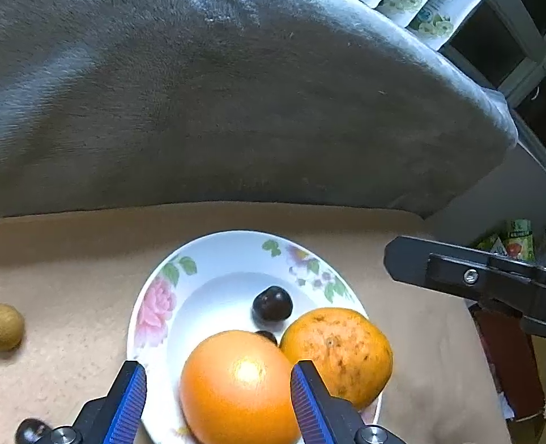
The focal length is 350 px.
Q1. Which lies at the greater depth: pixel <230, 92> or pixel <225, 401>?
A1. pixel <230, 92>

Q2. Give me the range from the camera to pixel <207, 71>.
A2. 6.2 inches

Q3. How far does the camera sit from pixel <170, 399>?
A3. 6.3 inches

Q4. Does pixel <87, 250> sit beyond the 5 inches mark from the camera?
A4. yes

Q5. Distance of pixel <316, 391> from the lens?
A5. 3.7 inches

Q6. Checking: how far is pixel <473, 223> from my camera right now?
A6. 23.0 inches

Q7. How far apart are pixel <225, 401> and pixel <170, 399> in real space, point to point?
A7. 1.6 inches

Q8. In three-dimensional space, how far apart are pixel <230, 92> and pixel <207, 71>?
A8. 0.9 inches

